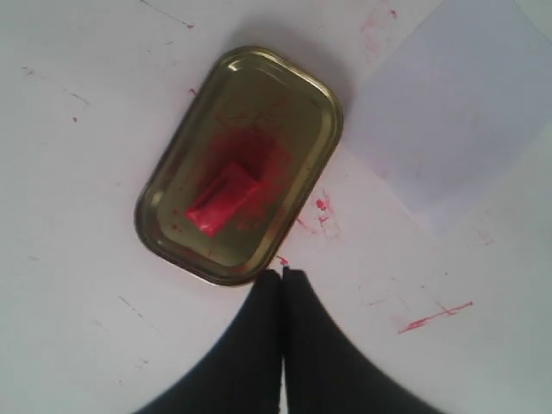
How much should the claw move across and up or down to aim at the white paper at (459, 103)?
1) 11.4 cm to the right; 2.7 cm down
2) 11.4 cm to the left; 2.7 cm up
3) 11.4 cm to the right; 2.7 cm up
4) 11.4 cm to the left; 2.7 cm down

3) 11.4 cm to the right; 2.7 cm up

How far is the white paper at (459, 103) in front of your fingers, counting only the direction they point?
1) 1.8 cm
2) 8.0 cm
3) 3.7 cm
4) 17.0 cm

4) 17.0 cm

